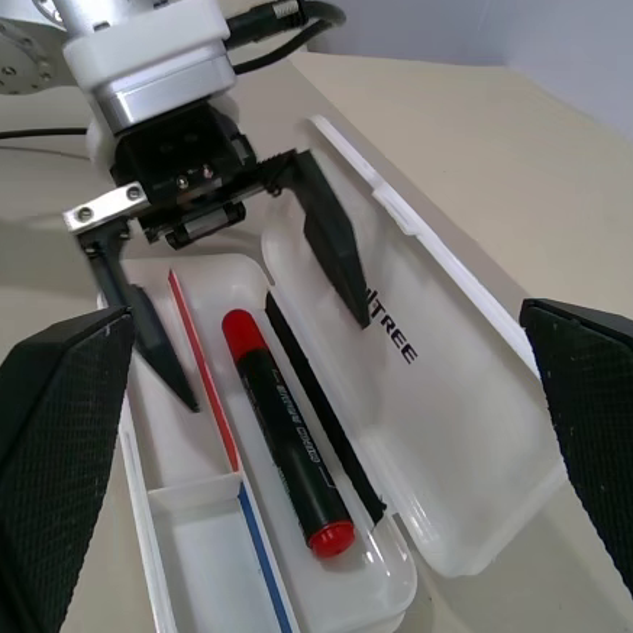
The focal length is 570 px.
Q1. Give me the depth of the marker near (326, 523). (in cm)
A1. I'd estimate 21.0 cm.

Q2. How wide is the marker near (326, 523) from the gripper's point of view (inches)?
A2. I'd put it at 0.7 in.

